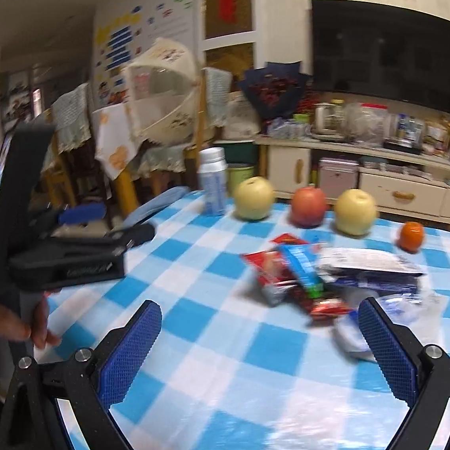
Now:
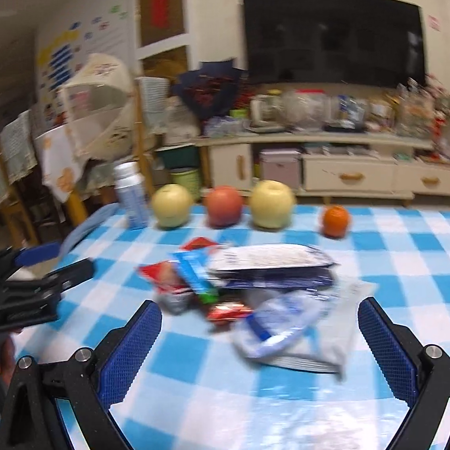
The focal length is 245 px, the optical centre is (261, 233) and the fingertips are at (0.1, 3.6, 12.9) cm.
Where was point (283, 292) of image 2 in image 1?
[380, 294]
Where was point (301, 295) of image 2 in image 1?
[398, 298]
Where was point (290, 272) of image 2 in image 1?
[386, 277]
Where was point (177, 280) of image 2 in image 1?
[279, 272]
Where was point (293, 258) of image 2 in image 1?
[388, 264]
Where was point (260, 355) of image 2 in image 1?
[365, 350]
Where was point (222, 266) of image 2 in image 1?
[334, 263]
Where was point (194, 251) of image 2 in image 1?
[294, 246]
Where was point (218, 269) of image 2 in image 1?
[331, 266]
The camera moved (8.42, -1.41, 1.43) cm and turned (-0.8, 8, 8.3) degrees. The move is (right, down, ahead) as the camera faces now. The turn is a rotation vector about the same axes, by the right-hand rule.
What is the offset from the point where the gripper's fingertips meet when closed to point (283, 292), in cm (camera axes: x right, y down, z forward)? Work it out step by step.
Match in image 1: (380, 294)
Lens distortion: too large to triangulate
Estimated depth ≈ 25.5 cm
Right of the camera = (x − centre x) × depth / focal length = (283 − 261) × 25.5 / 245 = 2.3 cm
Down from the camera = (y − centre y) × depth / focal length = (292 − 233) × 25.5 / 245 = 6.1 cm
From the fingertips = (right, down, depth) − fingertips = (2.3, 6.1, 25.5) − (0.1, 3.6, 12.9) = (2.2, 2.5, 12.6) cm
Between the fingers? no
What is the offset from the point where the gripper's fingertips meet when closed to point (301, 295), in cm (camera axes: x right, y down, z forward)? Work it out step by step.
Match in image 1: (398, 298)
Lens distortion: too large to triangulate
Estimated depth ≈ 23.9 cm
Right of the camera ≈ 4.0 cm
Down from the camera ≈ 6.2 cm
From the fingertips = (right, down, depth) − fingertips = (4.0, 6.2, 23.9) − (0.1, 3.6, 12.9) = (3.9, 2.6, 11.0) cm
Between the fingers? no
